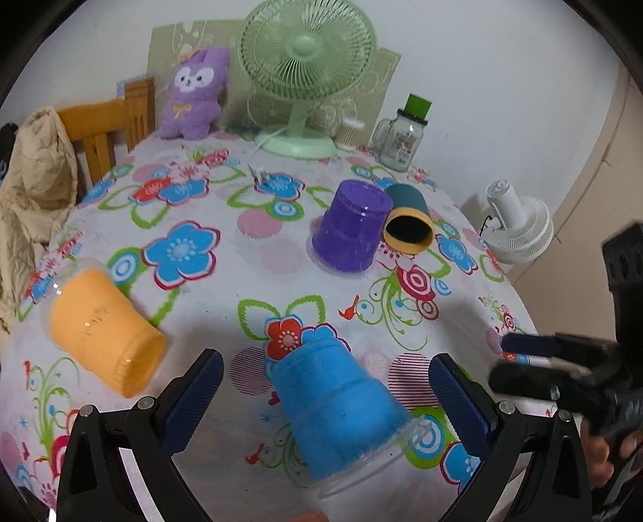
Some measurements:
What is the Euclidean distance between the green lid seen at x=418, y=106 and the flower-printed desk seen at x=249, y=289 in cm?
Just about 50cm.

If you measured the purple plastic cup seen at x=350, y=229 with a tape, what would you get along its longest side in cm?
Probably 9cm.

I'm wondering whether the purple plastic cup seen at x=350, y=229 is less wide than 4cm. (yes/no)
no

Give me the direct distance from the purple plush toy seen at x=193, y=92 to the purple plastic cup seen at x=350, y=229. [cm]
Roughly 44cm in a straight line.

